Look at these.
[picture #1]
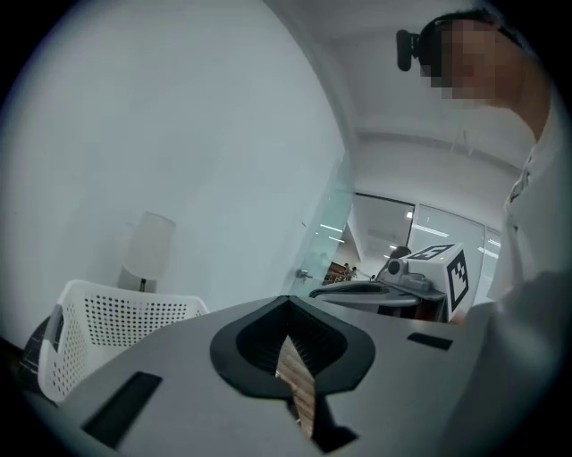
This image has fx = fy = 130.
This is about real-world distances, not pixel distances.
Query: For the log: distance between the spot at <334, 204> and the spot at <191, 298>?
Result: approximately 58.4 in
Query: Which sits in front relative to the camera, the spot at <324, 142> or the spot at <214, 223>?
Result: the spot at <214, 223>
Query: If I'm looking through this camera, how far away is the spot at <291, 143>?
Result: approximately 32.0 in
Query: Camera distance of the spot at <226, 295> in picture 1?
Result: approximately 28.6 in
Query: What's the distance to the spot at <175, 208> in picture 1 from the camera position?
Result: approximately 18.0 in
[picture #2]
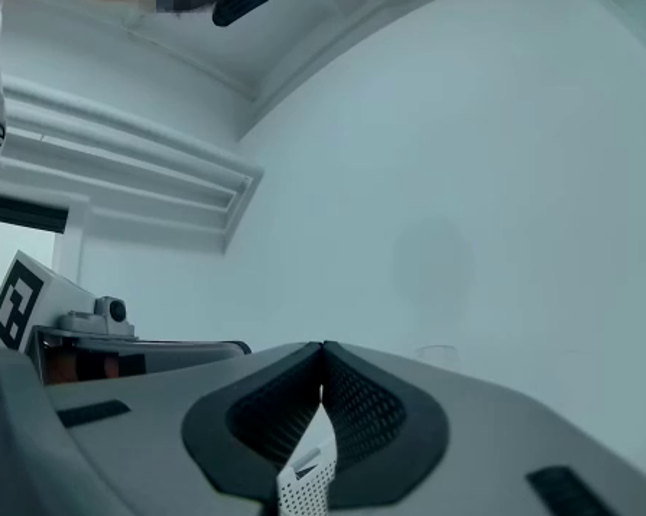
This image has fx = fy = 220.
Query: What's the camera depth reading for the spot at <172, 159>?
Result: approximately 39.8 in
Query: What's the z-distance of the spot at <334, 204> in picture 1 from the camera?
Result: approximately 57.4 in
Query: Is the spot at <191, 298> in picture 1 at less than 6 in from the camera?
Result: no
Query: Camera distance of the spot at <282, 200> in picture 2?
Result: approximately 44.2 in
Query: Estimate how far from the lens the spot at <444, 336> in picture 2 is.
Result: approximately 23.3 in
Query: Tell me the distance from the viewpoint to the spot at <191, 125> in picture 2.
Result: approximately 53.4 in
